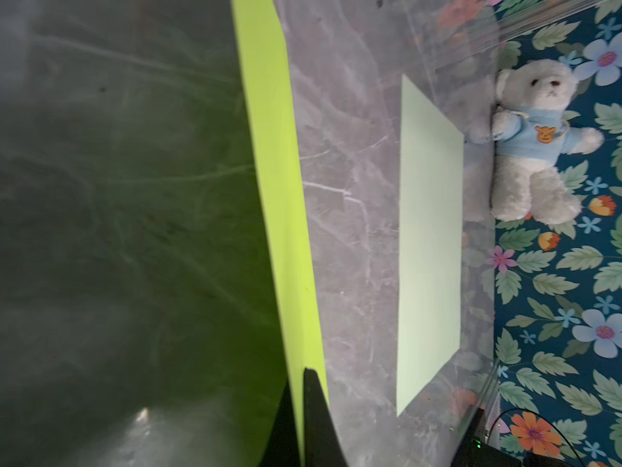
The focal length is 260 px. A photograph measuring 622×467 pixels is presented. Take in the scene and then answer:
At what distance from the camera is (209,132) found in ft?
0.361

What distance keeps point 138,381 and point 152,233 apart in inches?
1.97

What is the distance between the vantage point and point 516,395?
25.57 inches

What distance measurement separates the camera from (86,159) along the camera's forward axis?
8.1 cm

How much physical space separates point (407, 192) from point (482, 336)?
0.431 m

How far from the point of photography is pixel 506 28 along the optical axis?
0.625m

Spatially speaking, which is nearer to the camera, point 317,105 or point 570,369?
point 317,105

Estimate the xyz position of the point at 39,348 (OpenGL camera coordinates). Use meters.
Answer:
(-0.079, -0.031, -0.074)

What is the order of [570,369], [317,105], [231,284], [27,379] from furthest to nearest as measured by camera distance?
[570,369]
[317,105]
[231,284]
[27,379]

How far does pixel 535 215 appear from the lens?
1.845 feet

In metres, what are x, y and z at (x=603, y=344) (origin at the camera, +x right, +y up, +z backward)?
(0.604, -0.215, -0.547)

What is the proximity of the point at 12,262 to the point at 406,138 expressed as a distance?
0.271 meters

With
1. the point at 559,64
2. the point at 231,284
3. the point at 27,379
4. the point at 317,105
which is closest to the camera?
the point at 27,379

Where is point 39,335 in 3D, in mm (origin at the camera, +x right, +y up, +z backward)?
(-79, -28, -74)

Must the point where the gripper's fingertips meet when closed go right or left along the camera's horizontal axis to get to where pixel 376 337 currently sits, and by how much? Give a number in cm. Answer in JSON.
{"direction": "right", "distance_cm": 5.6}

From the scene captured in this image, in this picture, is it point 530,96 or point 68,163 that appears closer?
point 68,163

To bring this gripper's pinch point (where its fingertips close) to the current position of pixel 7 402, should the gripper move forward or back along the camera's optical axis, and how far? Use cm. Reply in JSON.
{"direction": "back", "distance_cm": 2.5}

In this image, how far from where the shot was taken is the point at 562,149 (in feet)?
1.840

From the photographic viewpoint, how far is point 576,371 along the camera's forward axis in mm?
576

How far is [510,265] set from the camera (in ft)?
2.147

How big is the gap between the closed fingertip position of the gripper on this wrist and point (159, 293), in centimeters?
6.3

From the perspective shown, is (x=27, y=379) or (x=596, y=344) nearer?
(x=27, y=379)

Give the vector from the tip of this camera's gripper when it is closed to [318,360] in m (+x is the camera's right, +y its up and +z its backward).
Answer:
(0.005, -0.016, -0.053)

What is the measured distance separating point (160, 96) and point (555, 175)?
733 mm

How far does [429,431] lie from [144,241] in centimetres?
37.5

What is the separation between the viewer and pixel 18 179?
0.071m
